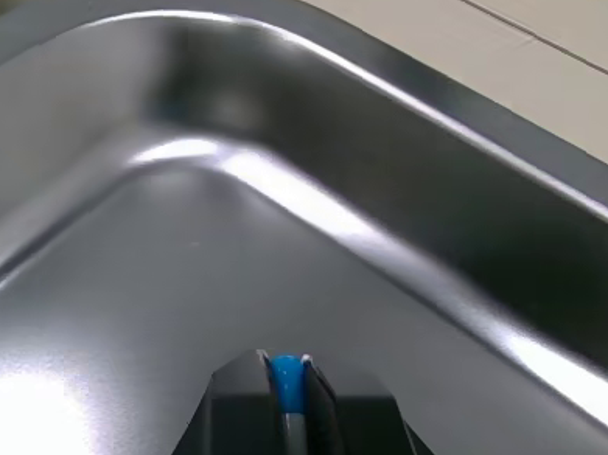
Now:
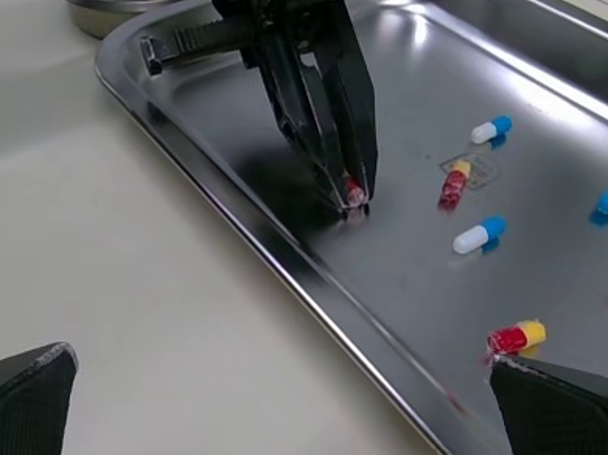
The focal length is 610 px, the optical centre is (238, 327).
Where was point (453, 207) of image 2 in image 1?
out of view
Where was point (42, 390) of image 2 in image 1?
on the gripper
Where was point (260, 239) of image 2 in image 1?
out of view
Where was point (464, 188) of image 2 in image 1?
out of view
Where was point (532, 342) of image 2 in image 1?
out of view
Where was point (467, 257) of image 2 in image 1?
out of view
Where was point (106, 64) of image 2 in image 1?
out of view
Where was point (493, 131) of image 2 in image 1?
out of view
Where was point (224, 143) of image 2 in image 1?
out of view
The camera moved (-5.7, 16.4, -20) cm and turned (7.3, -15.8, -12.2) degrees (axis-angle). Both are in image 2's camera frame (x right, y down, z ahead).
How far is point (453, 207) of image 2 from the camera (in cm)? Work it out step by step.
Same point in image 1: out of view, so can't triangulate
Estimated depth ≈ 23.7 cm
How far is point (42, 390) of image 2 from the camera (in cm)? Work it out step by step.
Same point in image 1: it moves with the camera, so can't triangulate
Estimated depth ≈ 8.7 cm
